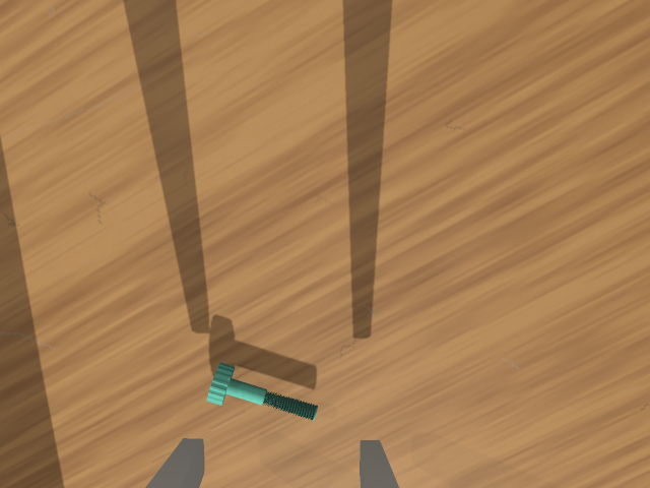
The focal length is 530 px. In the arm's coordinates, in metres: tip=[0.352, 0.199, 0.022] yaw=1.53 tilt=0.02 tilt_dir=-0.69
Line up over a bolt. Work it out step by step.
Bolt: at (254, 393)
Going straight down, the gripper lands at: (288, 415)
Offset right in the picture ≈ -0.008 m
Offset up in the picture ≈ 0.009 m
Picture right, in the arm's axes = (cos(yaw), sin(yaw)) = (cos(1.53), sin(1.53)) = (0.041, 0.999)
Picture up, in the arm's axes = (-sin(yaw), cos(yaw)) = (-0.999, 0.041)
Move = offset right × picture right + offset up × picture up = -0.008 × (0.041, 0.999) + 0.009 × (-0.999, 0.041) = (-0.009, -0.008) m
Target = tip + move = (0.352, 0.199) + (-0.009, -0.008) = (0.343, 0.191) m
Distance to move = √((-0.009)² + (-0.008)²) = 0.012 m
Lined up to begin with (within 0.02 m)? 0.012 < 0.02, so yes
